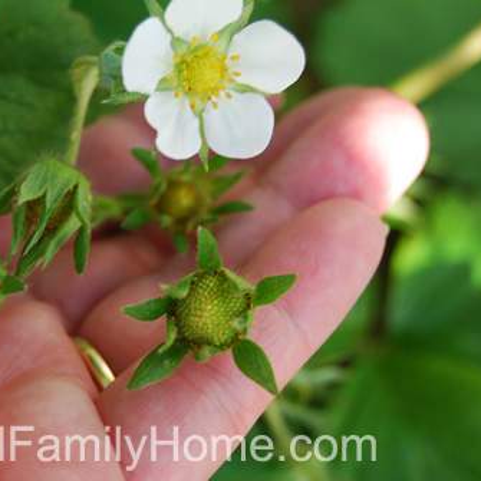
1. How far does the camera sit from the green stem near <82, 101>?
0.178 m.
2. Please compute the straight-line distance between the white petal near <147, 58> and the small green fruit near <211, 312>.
Best guess: 0.027 m.
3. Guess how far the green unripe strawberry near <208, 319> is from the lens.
Approximately 0.164 m.
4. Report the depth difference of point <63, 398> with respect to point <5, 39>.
Close to -0.026 m.
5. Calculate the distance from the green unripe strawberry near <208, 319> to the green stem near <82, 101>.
About 0.031 m.
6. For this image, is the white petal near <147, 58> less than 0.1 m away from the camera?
no
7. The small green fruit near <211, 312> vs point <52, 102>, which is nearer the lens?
Looks like the small green fruit near <211, 312>.
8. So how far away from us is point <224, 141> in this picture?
Roughly 0.169 m.
